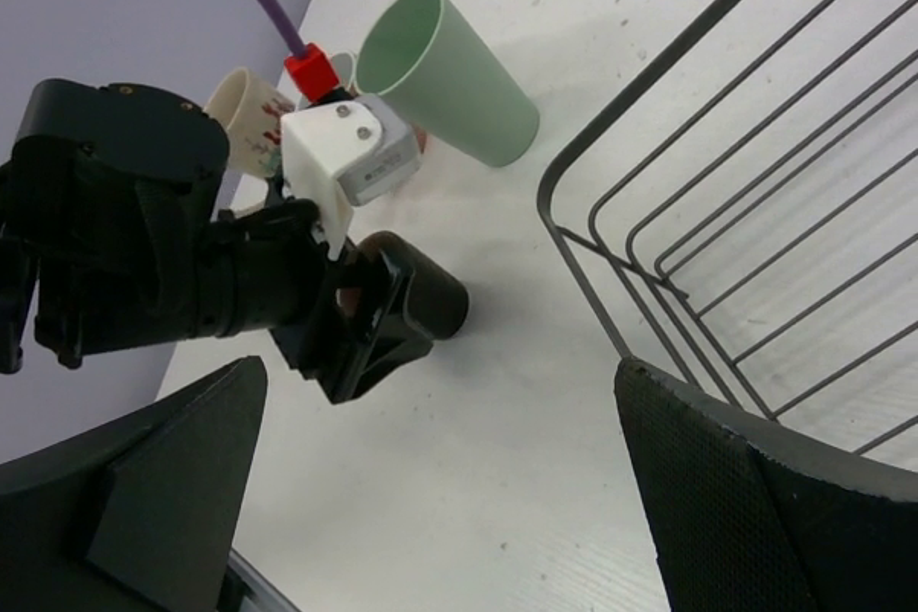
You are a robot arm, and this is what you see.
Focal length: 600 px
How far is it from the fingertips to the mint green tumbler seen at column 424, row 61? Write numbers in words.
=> eleven inches
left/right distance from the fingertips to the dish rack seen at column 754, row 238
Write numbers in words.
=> seven inches to the right
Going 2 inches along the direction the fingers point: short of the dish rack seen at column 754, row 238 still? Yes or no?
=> yes
